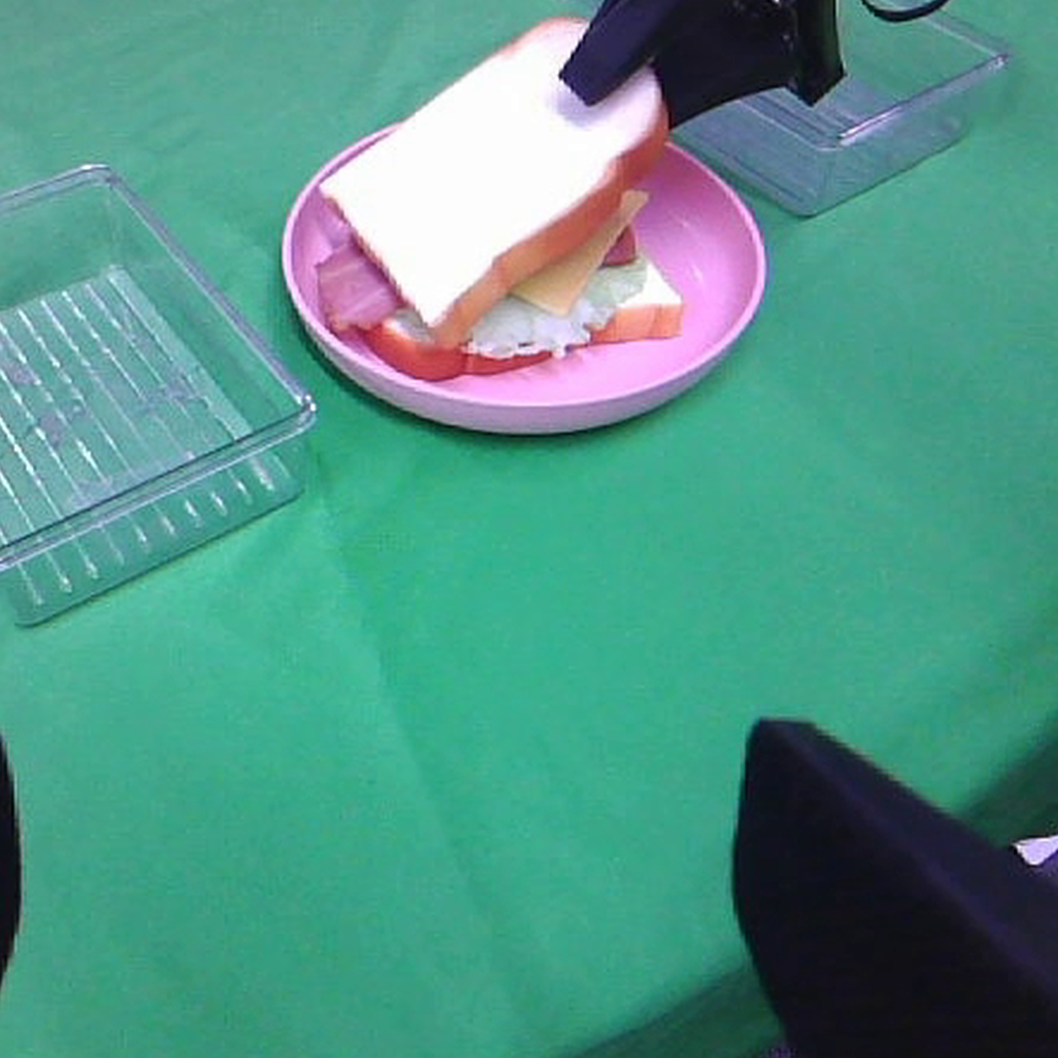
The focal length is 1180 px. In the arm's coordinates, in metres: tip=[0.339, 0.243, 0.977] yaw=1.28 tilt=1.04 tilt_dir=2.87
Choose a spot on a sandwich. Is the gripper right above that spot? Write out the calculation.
Sandwich: at (486, 254)
Going straight down, the gripper lands: below the image
Offset right in the image ≈ 0.045 m
Offset up in the image ≈ 0.314 m
Image right, in the arm's axes = (cos(yaw), sin(yaw)) = (cos(1.28), sin(1.28)) = (0.287, 0.958)
Image up, in the arm's axes = (-sin(yaw), cos(yaw)) = (-0.958, 0.287)
Move = offset right * image right + offset up * image up = 0.045 * (0.287, 0.958) + 0.314 * (-0.958, 0.287) = (-0.288, 0.133) m
New position = tip + move = (0.339, 0.243) + (-0.288, 0.133) = (0.051, 0.376) m
Length of the move = sqrt((-0.288)^2 + 0.133^2) = 0.317 m
Lined up (within 0.02 m)? 0.317 >= 0.02, so no
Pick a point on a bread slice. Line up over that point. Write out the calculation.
Bread slice: at (486, 187)
Going straight down, the gripper lands: below the image
Offset right in the image ≈ 0.045 m
Offset up in the image ≈ 0.340 m
Image right, in the arm's axes = (cos(yaw), sin(yaw)) = (cos(1.28), sin(1.28)) = (0.287, 0.958)
Image up, in the arm's axes = (-sin(yaw), cos(yaw)) = (-0.958, 0.287)
Move = offset right * image right + offset up * image up = 0.045 * (0.287, 0.958) + 0.340 * (-0.958, 0.287) = (-0.313, 0.141) m
New position = tip + move = (0.339, 0.243) + (-0.313, 0.141) = (0.026, 0.384) m
Length of the move = sqrt((-0.313)^2 + 0.141^2) = 0.343 m
Lined up before the move (within 0.02 m)? 0.343 >= 0.02, so no
